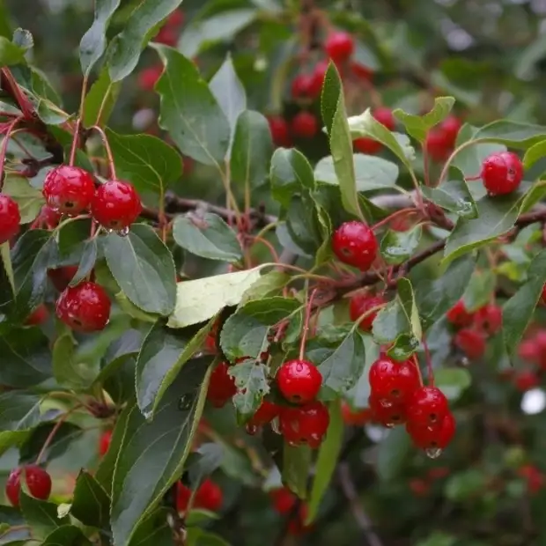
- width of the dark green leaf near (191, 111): 16 mm
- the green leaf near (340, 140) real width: 13 mm
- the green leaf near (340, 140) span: 34 mm
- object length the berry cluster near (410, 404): 25 mm
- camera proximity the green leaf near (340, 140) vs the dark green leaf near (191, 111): The green leaf
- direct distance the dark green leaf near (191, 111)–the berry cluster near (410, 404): 103 mm
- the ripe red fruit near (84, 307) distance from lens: 298 mm
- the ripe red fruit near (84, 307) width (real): 12 mm
